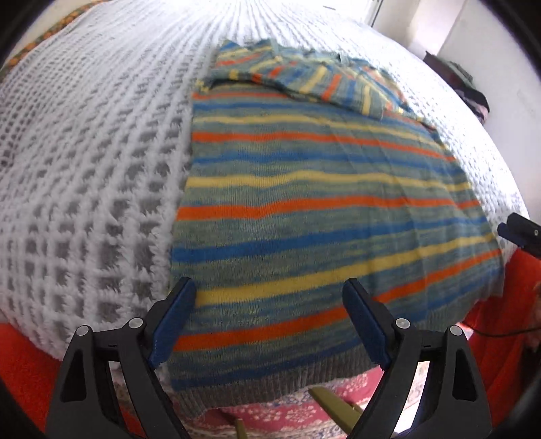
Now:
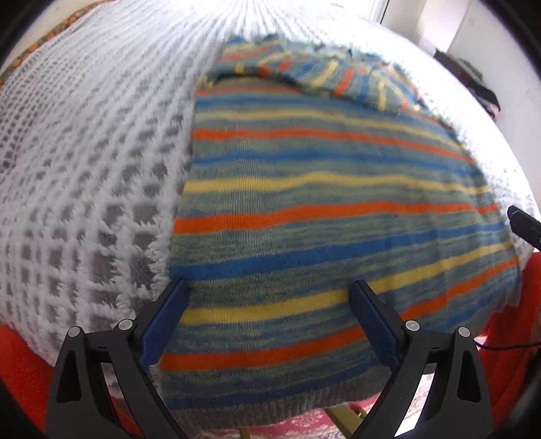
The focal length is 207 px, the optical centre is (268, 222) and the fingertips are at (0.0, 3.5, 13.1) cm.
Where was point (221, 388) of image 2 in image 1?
[223, 366]
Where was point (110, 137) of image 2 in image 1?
[112, 138]
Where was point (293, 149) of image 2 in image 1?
[283, 150]
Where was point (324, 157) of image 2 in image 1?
[312, 157]
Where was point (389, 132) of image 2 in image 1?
[372, 134]
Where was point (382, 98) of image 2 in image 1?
[367, 102]
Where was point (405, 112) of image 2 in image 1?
[388, 115]
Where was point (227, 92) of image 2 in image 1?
[222, 97]
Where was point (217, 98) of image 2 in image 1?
[213, 102]
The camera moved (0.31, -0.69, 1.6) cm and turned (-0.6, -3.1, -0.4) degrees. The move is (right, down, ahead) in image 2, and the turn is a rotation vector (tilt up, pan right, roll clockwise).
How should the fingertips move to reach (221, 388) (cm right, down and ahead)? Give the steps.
Match in image 1: (223, 366)
Lens distortion: too large to triangulate
Depth ≈ 7.3 cm
Right of the camera ≈ -2.2 cm
Down from the camera ≈ 7.9 cm
Offset = (right, down, depth) - fingertips = (-2.2, 7.9, 7.3) - (0.0, 3.5, 13.1) = (-2.2, 4.4, -5.8) cm
Is that point where the fingertips would close? no
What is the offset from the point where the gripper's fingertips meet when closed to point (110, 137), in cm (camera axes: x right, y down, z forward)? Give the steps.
Match in image 1: (112, 138)
Lens distortion: significant, but it mostly cancels in the depth
Without the rotation = (112, 138) rotated by (0.6, 3.1, 0.4) degrees = (129, 138)
Disparity in x = 129 - 110 = 19 px
Pixels from centre = 129 - 268 = -139 px
Depth = (focal length · move right - pixels from centre · move ahead) / disparity = (207 · 0.31 - (-139) · 1.6) / 19 = (64.17 - (-222.4)) / 19 = 286.57 / 19 = 15.1 cm
Right of the camera ≈ -16.1 cm
Down from the camera ≈ -8.6 cm
Offset = (right, down, depth) - fingertips = (-16.1, -8.6, 15.1) - (0.0, 3.5, 13.1) = (-16.1, -12.1, 2.0) cm
Is that point where the fingertips would close? no
